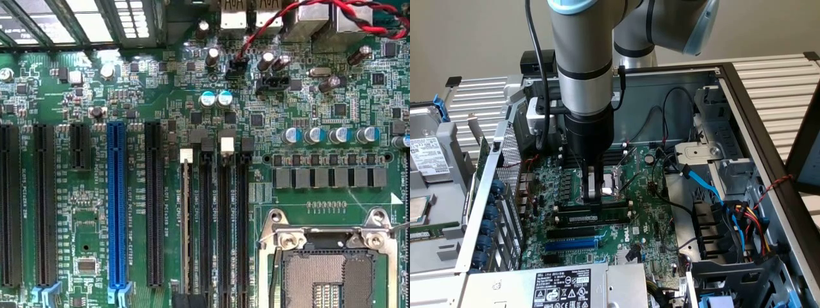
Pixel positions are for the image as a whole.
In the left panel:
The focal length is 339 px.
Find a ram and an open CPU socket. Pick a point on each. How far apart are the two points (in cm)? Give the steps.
Ram: at (186, 226), depth ≈ 18.5 cm
Open CPU socket: at (326, 291), depth ≈ 18.6 cm
Gap in the image plane ≈ 8.6 cm
Depth gap = 18.6 - 18.5 = 0.1 cm
Distance = √(gap in the image plane² + depth gap²) = √(8.6² + 0.1²) = 8.6 cm
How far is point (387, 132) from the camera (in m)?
0.18
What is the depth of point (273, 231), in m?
0.19
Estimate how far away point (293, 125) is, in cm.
18.7
